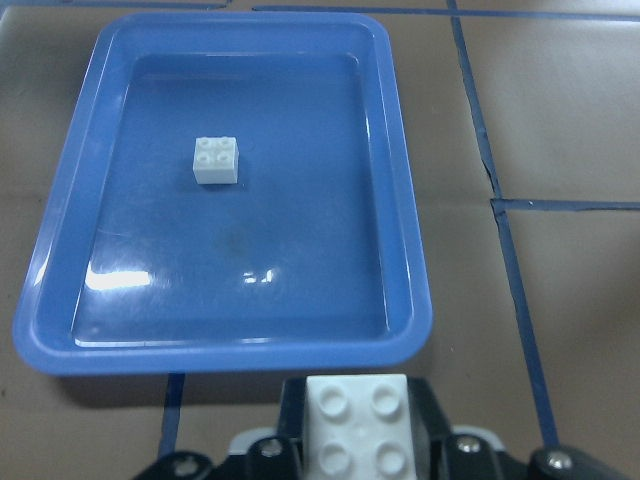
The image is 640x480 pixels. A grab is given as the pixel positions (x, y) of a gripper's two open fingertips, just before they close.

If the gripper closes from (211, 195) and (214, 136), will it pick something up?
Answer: Yes

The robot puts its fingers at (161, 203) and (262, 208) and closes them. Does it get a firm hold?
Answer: No

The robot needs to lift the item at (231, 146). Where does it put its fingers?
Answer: [[184, 165], [250, 164]]

